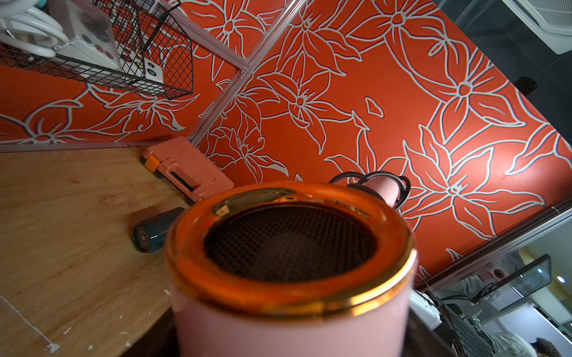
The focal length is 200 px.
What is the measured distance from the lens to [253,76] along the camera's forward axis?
2.414ft

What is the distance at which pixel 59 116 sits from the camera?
16.18 inches

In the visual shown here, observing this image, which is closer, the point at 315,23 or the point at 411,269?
the point at 411,269

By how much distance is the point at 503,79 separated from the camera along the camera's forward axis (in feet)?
1.71

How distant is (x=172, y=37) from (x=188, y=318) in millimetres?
577

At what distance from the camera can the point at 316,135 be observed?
0.69m

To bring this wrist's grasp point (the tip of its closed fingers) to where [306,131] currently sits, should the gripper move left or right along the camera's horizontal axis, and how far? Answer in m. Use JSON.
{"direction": "right", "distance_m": 0.059}

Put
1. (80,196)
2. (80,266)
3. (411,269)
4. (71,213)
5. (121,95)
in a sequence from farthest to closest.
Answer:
(121,95)
(80,196)
(71,213)
(80,266)
(411,269)

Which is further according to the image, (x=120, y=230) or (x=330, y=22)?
(x=330, y=22)

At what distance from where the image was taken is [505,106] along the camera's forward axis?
0.53m

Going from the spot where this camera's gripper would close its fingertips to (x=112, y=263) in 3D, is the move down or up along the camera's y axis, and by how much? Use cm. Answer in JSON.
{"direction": "down", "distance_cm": 9.1}

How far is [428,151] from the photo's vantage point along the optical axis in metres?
0.60

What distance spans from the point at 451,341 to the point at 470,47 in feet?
2.42

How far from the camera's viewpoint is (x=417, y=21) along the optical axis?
0.57 m

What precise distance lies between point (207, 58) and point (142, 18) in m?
0.19

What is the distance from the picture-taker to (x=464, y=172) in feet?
1.91

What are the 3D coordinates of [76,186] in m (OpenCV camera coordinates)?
(-0.400, 0.024, 0.375)

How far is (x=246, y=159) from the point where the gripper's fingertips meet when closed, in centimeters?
70.4

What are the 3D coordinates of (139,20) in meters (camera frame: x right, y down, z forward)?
(-0.283, -0.270, 0.378)

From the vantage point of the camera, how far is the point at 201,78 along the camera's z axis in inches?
24.37

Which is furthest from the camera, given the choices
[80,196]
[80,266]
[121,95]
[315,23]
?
[315,23]

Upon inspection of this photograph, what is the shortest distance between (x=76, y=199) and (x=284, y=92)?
1.951 ft

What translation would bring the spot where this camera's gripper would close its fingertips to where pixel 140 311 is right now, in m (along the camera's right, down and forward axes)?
(-0.237, 0.156, 0.222)

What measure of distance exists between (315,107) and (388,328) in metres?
0.67

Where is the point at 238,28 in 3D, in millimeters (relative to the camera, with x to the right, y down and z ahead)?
(-149, -399, 588)

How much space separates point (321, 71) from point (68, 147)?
2.225ft

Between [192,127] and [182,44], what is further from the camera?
[192,127]
